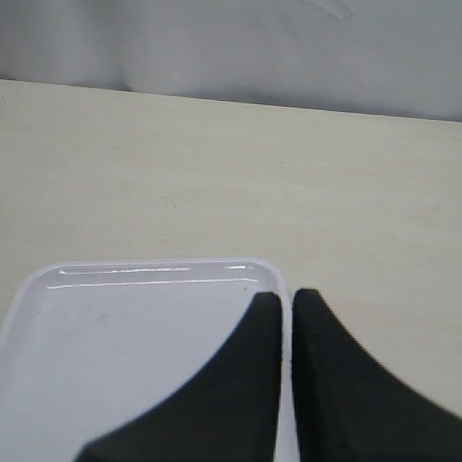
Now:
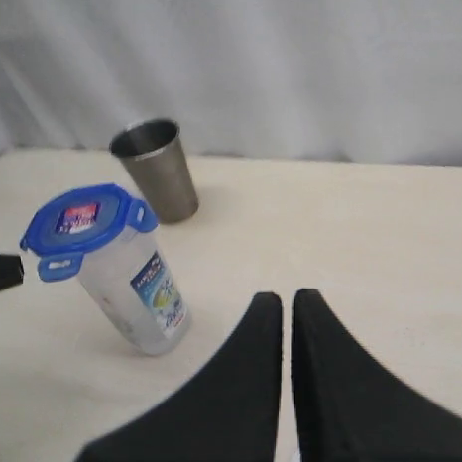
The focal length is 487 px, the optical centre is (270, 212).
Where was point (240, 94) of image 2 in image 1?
[15, 4]
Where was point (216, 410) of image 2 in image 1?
on the gripper
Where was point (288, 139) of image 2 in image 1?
[67, 62]
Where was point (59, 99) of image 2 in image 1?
out of view
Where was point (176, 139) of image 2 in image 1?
out of view
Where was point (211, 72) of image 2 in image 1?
out of view
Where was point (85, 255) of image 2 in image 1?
out of view
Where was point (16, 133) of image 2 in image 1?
out of view
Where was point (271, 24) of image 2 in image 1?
out of view
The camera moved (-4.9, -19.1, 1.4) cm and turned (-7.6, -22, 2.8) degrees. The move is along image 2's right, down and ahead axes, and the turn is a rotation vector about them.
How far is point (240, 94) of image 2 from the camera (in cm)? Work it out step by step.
Match in image 1: (15, 4)
Lens distortion: small
Without the rotation = (15, 4) rotated by (7.6, 22, -2.8) degrees = (203, -39)
Shift in y = -39 - 94 = -133 px
Pixels from centre = -39 - 212 = -251 px
Depth = (focal length * move down - pixels from centre * move ahead) / shift = (487 * (-19.1) - (-251) * 1.4) / (-133) = (-9301.7 - (-351.4)) / (-133) = -8950.3 / (-133) = 67.3 cm
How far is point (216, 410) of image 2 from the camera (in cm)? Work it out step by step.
Match in image 1: it moves with the camera, so can't triangulate
Depth: about 6.5 cm
